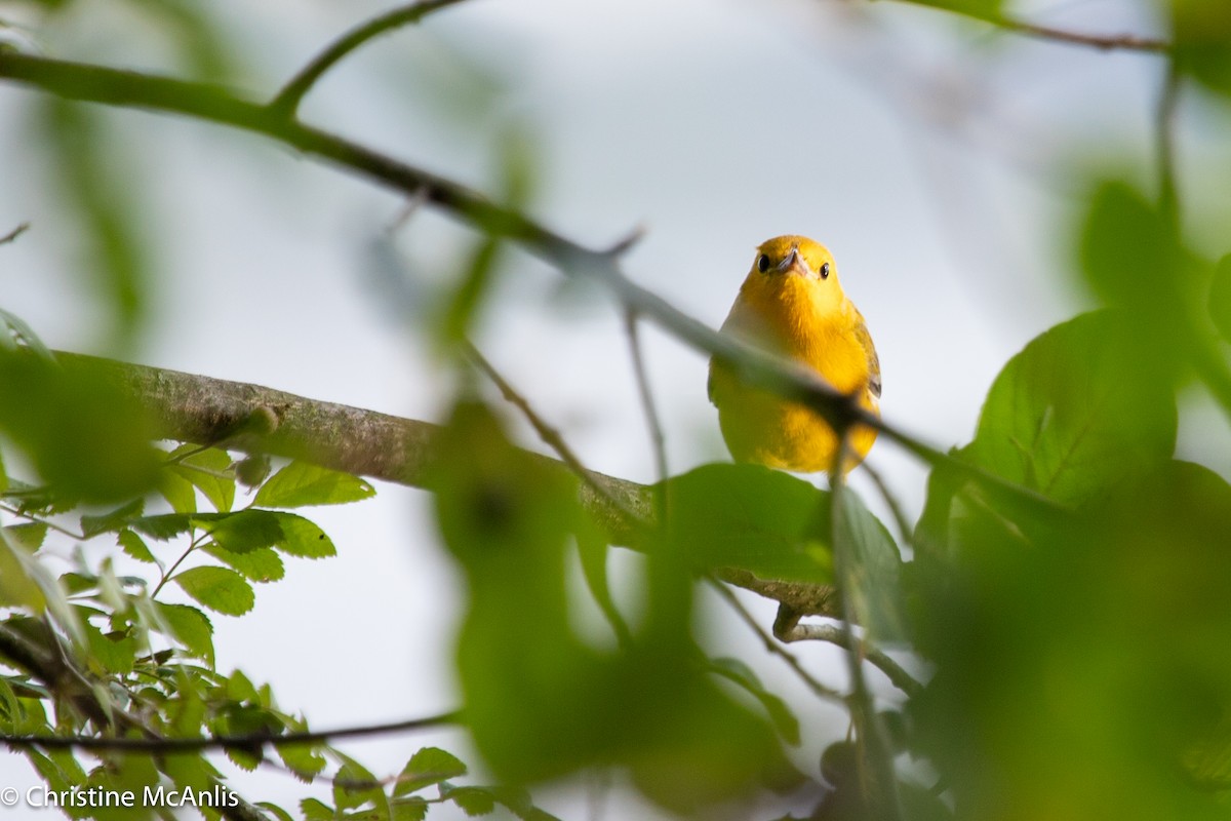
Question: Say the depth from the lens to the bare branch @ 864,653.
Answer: Estimated at 610 millimetres.

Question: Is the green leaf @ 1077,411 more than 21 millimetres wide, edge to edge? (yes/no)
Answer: Yes

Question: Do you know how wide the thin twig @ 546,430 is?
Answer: 5 millimetres or so.

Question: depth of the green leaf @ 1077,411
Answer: I'd estimate 580 millimetres.

